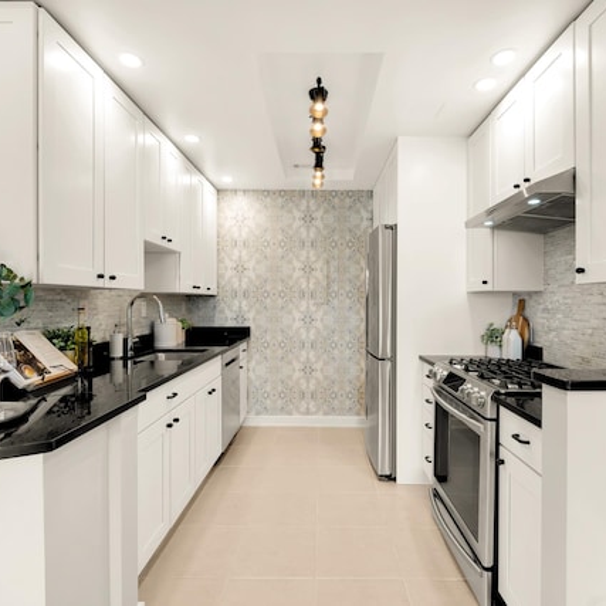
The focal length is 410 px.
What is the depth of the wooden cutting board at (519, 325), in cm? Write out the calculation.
Endpoints: (517, 299), (526, 347)
Real size ≈ 34.2 cm
Apparent size = √((526 - 517)² + (347 - 299)²) = 49 px
Distance = focal length × real size / apparent size = 410 × 34.2 / 49 = 286.2 cm
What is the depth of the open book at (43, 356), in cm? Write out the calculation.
Endpoints: (14, 370), (77, 370)
Real size ≈ 29.4 cm
Apparent size = 77 - 14 = 63 px
Distance = focal length × real size / apparent size = 410 × 29.4 / 63 = 191.3 cm
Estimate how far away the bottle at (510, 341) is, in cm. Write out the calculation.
Endpoints: (512, 321), (512, 360)
Real size ≈ 26.0 cm
Apparent size = 360 - 321 = 39 px
Distance = focal length × real size / apparent size = 410 × 26.0 / 39 = 273.3 cm
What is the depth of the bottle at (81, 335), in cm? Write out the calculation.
Endpoints: (81, 306), (83, 371)
Real size ≈ 35.9 cm
Apparent size = √((83 - 81)² + (371 - 306)²) = 65 px
Distance = focal length × real size / apparent size = 410 × 35.9 / 65 = 226.4 cm
